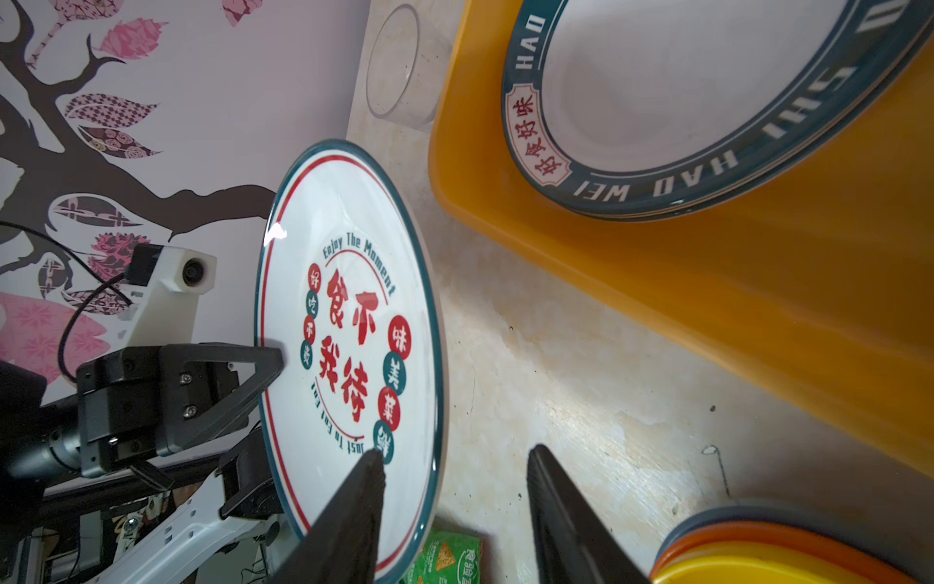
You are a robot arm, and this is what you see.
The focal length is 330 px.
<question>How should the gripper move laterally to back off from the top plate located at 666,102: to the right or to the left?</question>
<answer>left</answer>
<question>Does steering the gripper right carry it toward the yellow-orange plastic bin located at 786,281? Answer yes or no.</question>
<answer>Yes.</answer>
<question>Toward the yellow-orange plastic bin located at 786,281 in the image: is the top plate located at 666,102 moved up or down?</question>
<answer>down</answer>
